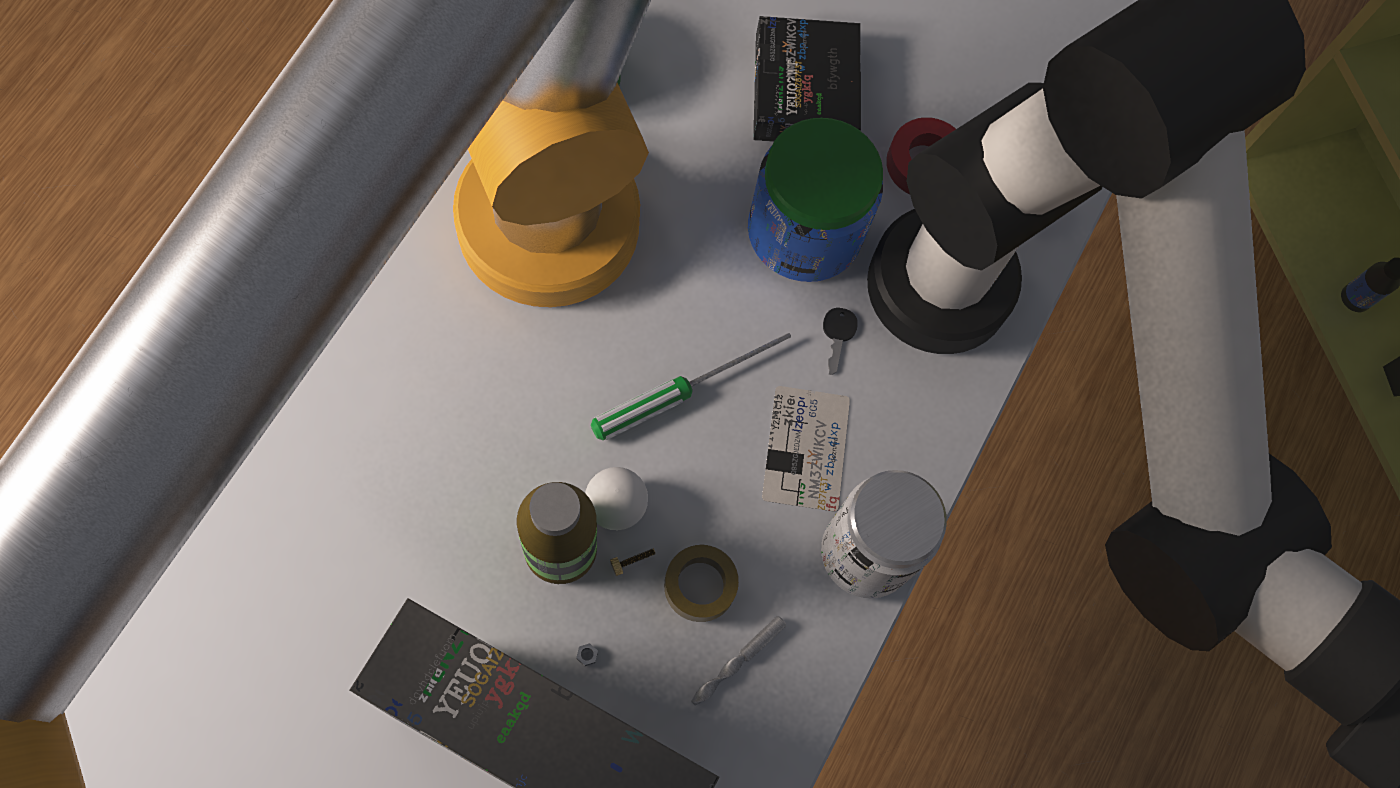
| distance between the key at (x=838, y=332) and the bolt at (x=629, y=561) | 228 millimetres. |
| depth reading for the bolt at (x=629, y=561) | 906 millimetres. |
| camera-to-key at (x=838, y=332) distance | 975 millimetres. |
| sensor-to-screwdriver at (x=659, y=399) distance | 934 millimetres. |
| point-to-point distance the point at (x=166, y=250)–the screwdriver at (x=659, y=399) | 446 millimetres. |
